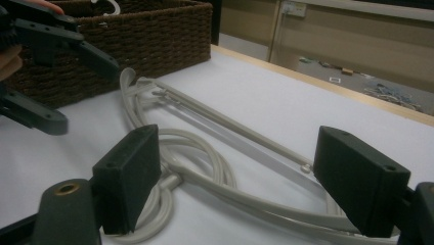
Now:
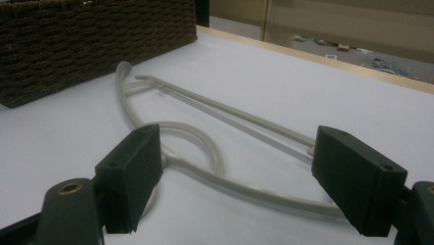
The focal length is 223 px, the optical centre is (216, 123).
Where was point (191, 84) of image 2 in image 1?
[205, 102]
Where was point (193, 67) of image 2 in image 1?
[207, 86]
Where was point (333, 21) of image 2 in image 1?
[338, 46]
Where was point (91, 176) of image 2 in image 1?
hidden
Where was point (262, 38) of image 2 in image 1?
[269, 59]
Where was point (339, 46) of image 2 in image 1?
[343, 70]
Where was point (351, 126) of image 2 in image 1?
hidden
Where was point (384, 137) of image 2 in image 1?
hidden
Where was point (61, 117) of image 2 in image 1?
[81, 127]
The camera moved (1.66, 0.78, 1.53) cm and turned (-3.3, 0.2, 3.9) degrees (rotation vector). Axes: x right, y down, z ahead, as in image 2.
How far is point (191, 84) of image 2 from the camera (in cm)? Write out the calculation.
In image 1: (205, 102)
Lens distortion: small
With the camera's turn undone = (205, 102) rotated by (3.3, -0.2, -3.9) degrees = (202, 90)
Disparity in x = 202 - 191 = 11 px
Pixels from centre = 202 - 216 = -14 px
Depth = (focal length · move right - pixels from centre · move ahead) / disparity = (223 · 1.66 - (-14) · 1.53) / 11 = (370.18 - (-21.42)) / 11 = 391.6 / 11 = 35.6 cm
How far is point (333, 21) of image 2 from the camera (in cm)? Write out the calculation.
In image 1: (338, 46)
Lens distortion: small
With the camera's turn undone = (338, 46) rotated by (3.3, -0.2, -3.9) degrees = (334, 23)
Disparity in y = 23 - 21 = 2 px, too small to triangulate
Estimated depth ≈ 141.8 cm
